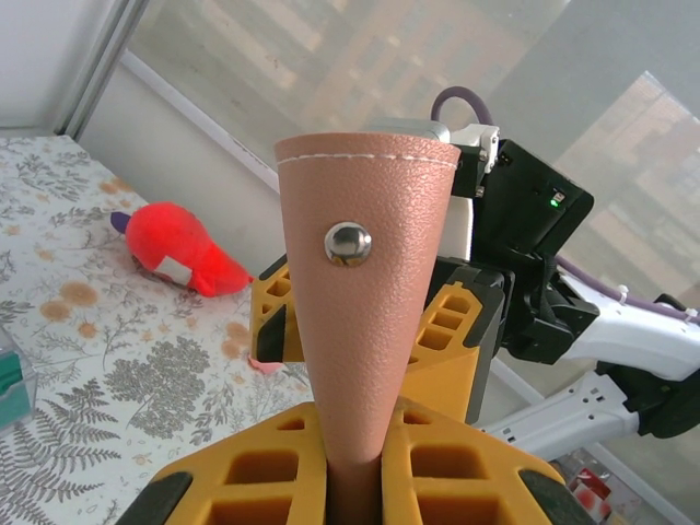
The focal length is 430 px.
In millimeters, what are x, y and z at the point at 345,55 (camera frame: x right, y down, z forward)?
(-1, -350, 723)

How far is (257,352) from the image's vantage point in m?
0.17

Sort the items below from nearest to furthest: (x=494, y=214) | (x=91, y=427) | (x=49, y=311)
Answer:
(x=494, y=214), (x=91, y=427), (x=49, y=311)

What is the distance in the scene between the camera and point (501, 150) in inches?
10.19

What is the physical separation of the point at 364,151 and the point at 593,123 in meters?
0.77

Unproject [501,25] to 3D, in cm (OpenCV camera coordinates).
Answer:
(24.5, -37.2, 66.9)

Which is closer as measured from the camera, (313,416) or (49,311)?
(313,416)

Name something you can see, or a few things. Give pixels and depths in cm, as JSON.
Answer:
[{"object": "metal snap", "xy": [348, 242], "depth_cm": 6.0}]

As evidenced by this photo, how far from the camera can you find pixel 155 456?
16.77 inches

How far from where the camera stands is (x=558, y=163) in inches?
28.15

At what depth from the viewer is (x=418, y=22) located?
68.8 cm

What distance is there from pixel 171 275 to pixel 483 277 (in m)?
0.51

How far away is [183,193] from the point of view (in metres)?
0.84

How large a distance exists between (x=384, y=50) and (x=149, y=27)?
42.8 centimetres

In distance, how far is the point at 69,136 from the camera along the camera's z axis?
78.1cm

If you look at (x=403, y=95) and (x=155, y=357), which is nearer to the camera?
(x=155, y=357)

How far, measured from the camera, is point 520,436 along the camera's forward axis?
1.544 feet

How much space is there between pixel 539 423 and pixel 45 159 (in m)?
0.78
